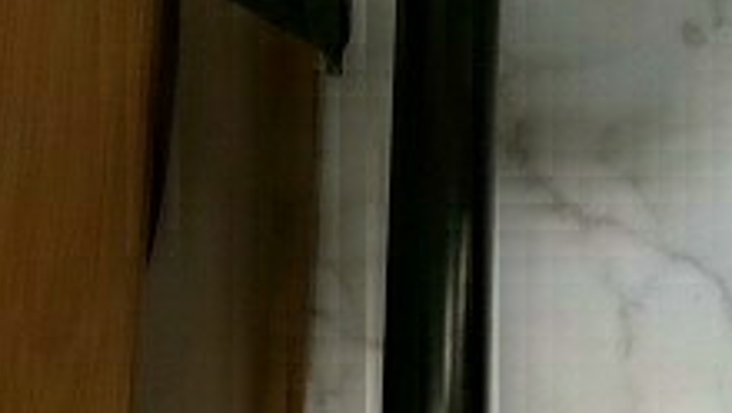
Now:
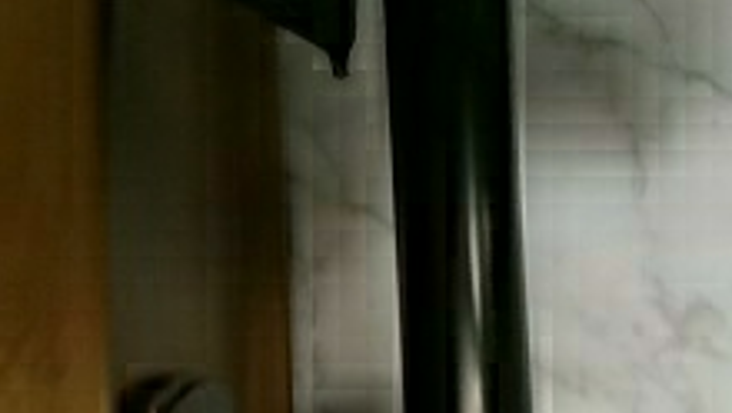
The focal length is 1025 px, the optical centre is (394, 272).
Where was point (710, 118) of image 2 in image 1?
[692, 292]
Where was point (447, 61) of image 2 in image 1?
[436, 245]
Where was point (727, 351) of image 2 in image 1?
out of view
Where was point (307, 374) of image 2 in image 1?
out of view
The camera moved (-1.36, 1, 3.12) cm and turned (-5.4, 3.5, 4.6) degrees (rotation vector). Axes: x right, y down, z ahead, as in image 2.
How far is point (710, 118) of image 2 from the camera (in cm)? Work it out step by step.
Same point in image 1: (692, 292)
Lens distortion: small
Without the rotation = (692, 292) rotated by (5.4, -3.5, -4.6) degrees = (623, 175)
Disparity in x = 623 - 710 = -87 px
Pixels from centre = 623 - 394 = 229 px
Depth = (focal length × move right - pixels from centre × move ahead) / disparity = (1025 × (-1.36) - 229 × 3.12) / (-87) = (-1394 - 714.48) / (-87) = -2108.48 / (-87) = 24.2 cm
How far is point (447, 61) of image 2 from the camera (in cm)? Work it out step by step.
Same point in image 1: (436, 245)
Lens distortion: small
Without the rotation = (436, 245) rotated by (5.4, -3.5, -4.6) degrees = (367, 147)
Disparity in y = 147 - 61 = 86 px
Pixels from centre = 147 - 272 = -125 px
Depth = (focal length × move down - pixels from centre × move ahead) / disparity = (1025 × 1 - (-125) × 3.12) / 86 = (1025 - (-390)) / 86 = 1415 / 86 = 16.5 cm
